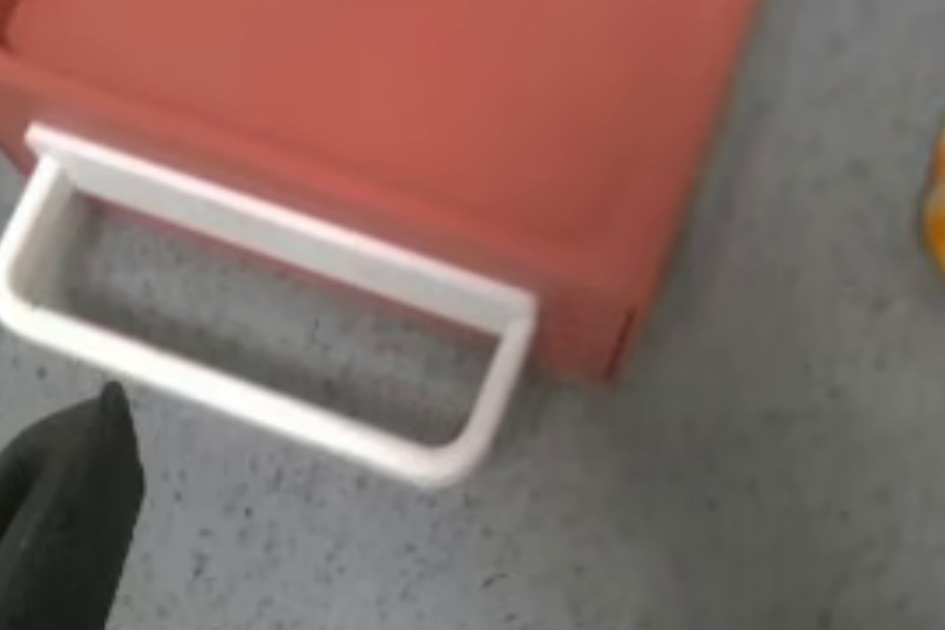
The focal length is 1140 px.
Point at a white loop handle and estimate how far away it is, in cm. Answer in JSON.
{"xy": [334, 253], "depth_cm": 31.0}
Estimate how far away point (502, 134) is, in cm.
29.0
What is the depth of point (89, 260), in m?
0.365
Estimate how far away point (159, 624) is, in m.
0.340
